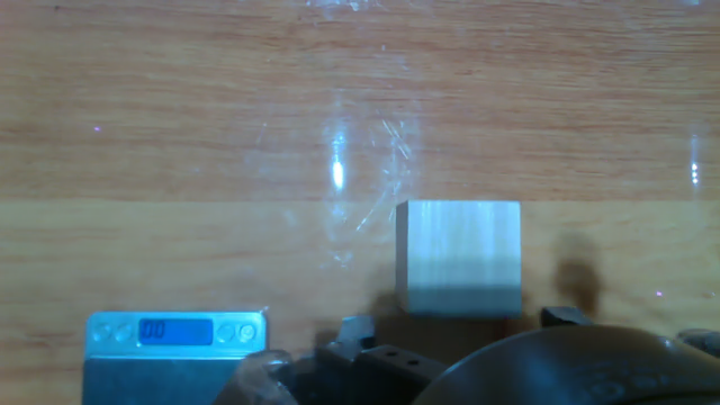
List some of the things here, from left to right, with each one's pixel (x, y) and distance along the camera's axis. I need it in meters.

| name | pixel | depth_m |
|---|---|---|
| digital pocket scale | [154, 358] | 0.300 |
| silver metal block | [455, 258] | 0.263 |

